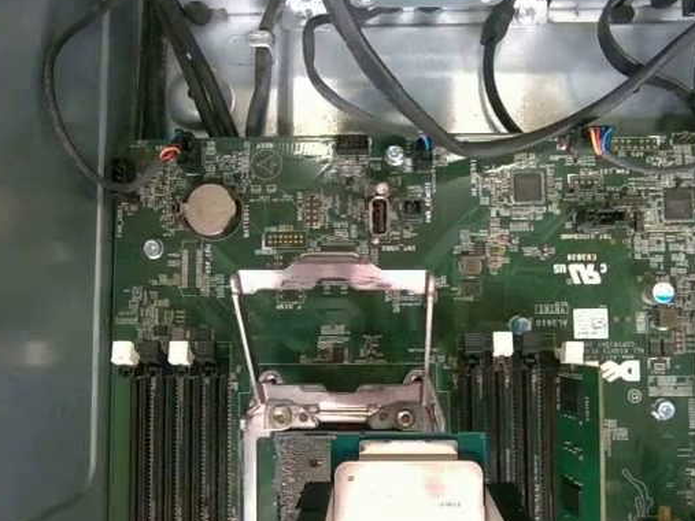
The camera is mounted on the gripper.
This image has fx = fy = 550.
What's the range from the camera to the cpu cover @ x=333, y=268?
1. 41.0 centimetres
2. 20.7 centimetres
2
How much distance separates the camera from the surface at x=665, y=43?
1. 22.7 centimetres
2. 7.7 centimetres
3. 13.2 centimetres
1
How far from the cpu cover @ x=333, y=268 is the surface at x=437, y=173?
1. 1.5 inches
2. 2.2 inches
2
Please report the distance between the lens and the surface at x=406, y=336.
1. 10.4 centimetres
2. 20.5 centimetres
2
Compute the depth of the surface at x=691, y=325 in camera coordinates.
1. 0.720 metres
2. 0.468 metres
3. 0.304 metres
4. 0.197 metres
4
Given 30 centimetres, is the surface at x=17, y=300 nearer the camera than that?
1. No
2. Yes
2
